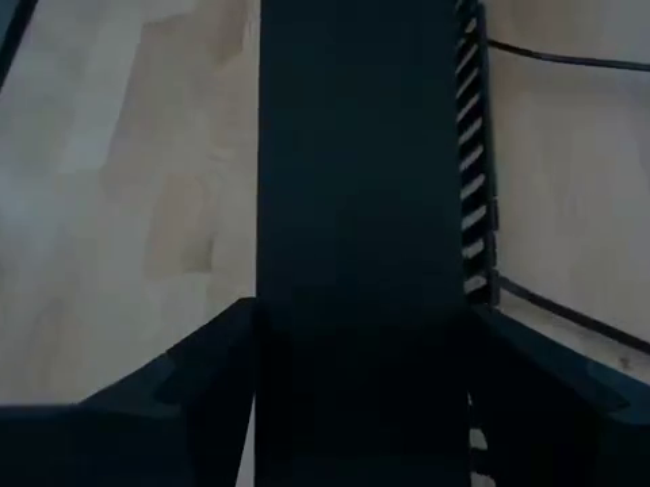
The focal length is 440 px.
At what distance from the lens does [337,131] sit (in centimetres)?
11.1

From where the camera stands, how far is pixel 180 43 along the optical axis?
32.2cm

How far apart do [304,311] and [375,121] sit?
0.167 feet

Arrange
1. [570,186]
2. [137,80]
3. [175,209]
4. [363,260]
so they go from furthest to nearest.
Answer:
[137,80] → [175,209] → [570,186] → [363,260]

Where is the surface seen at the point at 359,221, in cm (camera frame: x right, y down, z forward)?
(0.8, -0.5, 10.8)

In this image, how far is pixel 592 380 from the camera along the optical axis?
67 mm

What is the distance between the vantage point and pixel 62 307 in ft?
0.816

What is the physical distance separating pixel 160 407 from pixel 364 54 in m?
0.096

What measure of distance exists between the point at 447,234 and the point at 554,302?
0.119 m

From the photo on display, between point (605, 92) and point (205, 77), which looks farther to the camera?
point (205, 77)

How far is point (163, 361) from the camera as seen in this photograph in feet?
0.240

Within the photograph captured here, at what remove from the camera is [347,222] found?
0.352ft

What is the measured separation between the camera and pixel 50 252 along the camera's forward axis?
0.268 metres

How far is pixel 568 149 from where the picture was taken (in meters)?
0.228

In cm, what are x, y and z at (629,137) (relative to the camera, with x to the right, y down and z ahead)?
(15.4, -5.4, 22.4)

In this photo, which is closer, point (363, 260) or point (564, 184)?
point (363, 260)

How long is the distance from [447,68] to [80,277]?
235 mm

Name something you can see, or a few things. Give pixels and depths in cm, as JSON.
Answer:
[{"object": "flat black lid strip", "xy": [354, 203], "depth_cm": 10.8}]
